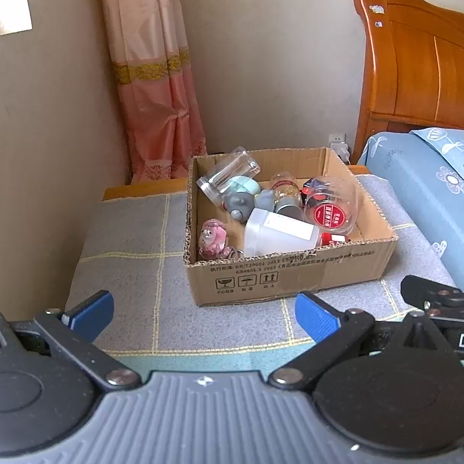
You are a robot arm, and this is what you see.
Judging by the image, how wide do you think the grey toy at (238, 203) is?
4.0 centimetres, roughly.
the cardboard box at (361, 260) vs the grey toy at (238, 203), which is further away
the grey toy
